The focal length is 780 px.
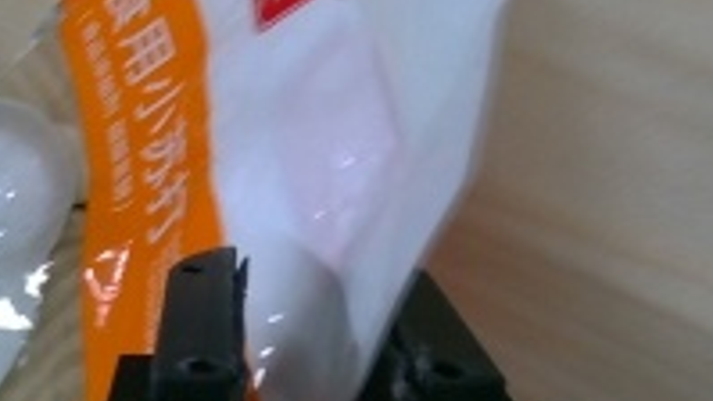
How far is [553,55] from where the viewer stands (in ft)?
0.489

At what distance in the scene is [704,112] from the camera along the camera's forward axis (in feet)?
0.434

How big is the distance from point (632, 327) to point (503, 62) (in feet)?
0.183

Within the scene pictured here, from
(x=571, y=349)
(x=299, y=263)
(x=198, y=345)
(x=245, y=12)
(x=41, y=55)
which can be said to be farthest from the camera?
(x=41, y=55)

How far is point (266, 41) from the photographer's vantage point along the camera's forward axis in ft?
0.473

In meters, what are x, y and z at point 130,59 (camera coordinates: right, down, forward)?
(-0.050, -0.031, 0.168)

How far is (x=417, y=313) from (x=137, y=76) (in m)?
0.103

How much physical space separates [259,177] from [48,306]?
0.059 m

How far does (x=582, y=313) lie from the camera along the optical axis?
0.416 ft

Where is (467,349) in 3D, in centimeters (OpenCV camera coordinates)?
(1.0, 1.4, 7.7)

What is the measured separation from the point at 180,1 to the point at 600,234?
0.097 metres

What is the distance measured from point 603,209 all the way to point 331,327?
0.193 ft

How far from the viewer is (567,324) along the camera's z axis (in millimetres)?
127

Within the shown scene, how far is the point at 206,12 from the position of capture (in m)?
0.162

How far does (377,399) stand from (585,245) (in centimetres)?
6.2

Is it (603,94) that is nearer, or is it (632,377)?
(632,377)

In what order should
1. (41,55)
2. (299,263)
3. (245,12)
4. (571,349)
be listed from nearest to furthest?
(299,263) < (571,349) < (245,12) < (41,55)

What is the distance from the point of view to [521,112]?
0.147m

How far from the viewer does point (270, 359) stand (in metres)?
0.094

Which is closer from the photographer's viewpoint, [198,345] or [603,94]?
[198,345]

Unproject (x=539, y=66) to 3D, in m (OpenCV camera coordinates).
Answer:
(0.032, -0.024, 0.150)

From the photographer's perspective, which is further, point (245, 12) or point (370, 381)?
point (245, 12)

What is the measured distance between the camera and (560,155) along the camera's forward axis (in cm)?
14.0
